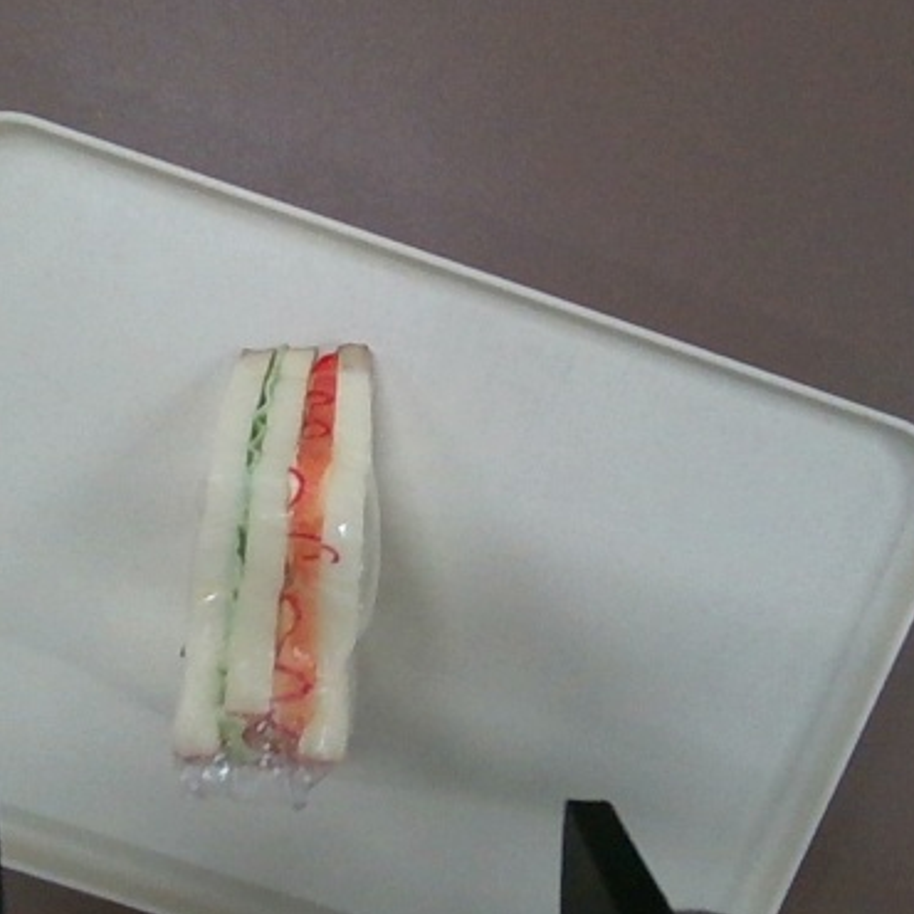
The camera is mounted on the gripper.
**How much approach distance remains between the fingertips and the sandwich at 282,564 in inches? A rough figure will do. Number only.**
5

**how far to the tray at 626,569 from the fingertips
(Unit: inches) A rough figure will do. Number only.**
8

